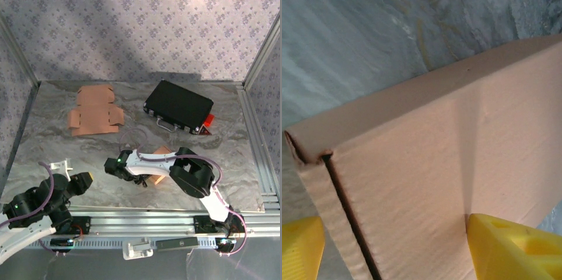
Input: Is the folded cardboard box at (439,164) less than 6 cm away from the gripper tips or not?
Output: Yes
